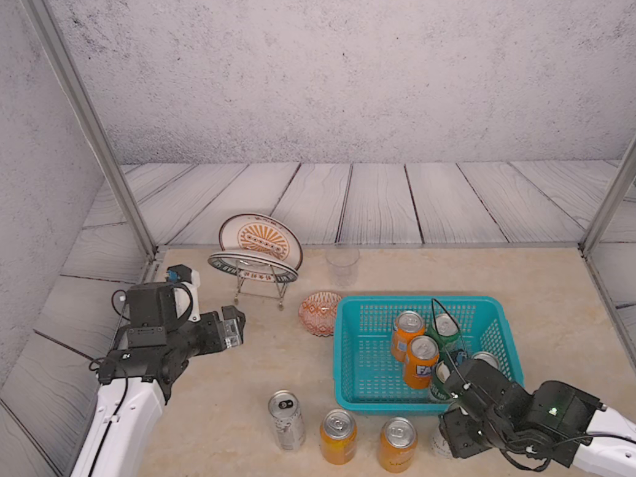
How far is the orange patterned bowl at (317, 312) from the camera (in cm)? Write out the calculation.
Real size ≈ 10.3 cm
Edges: (313, 334), (321, 290)
Size in the image = √((321 − 313)² + (334 − 290)²) = 45 px
Focal length ≈ 460 px
Distance from the camera = focal length × real size / size in the image = 460 × 10.3 / 45 = 105.3 cm
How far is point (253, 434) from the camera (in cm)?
90.9
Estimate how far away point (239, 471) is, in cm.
86.4
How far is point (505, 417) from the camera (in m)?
0.556
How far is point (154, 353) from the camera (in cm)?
57.2
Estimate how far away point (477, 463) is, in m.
0.874
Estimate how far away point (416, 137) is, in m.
1.028
